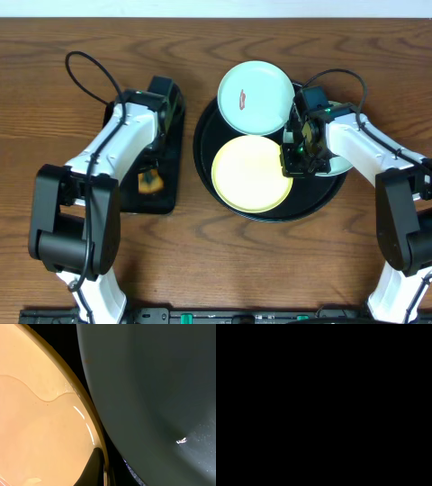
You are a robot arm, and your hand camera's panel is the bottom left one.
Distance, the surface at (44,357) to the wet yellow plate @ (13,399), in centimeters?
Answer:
4.0
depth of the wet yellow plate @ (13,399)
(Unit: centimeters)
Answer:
10.1
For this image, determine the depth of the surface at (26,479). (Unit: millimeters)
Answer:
129
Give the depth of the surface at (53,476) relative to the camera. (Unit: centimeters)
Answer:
12.0
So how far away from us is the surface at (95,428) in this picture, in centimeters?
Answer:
9.3
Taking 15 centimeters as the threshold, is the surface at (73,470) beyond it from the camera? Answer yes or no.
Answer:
no
